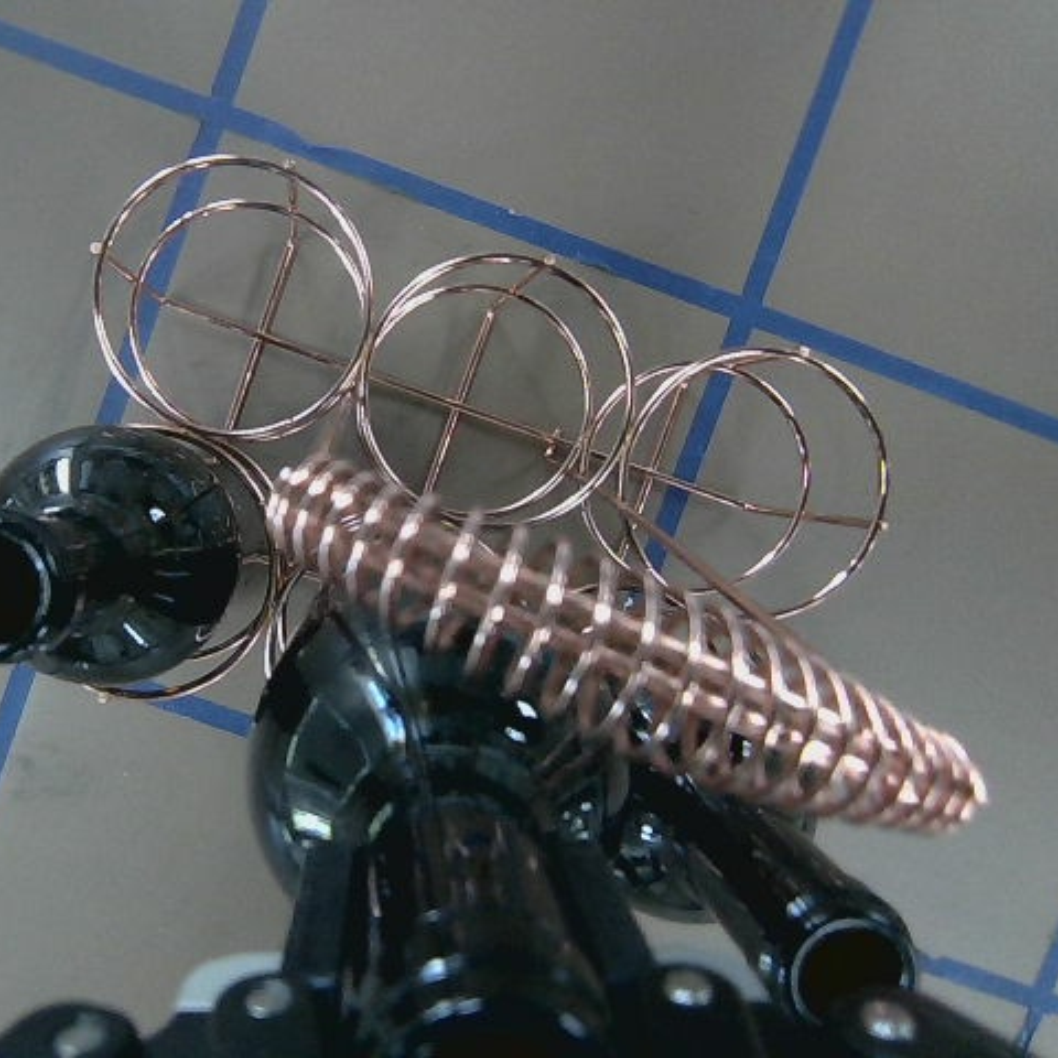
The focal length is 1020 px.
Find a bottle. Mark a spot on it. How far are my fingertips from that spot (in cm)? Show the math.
Where the fingertips would meet: pixel (452, 905), depth ≈ 16.0 cm
Bottle: pixel (93, 567), depth ≈ 20.4 cm
Forward = object depth - fingertip depth = 20.4 - 16.0 = 4.4 cm
Right of the fingertips ≈ -6.9 cm
Down from the fingertips ≈ -5.1 cm
Straight-line distance = sqrt(forward^2 + right^2 + down^2) = sqrt(4.4^2 + (-6.9)^2 + (-5.1)^2) = 9.6 cm
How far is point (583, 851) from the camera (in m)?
0.148
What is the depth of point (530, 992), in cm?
10.5
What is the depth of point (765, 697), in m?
0.116
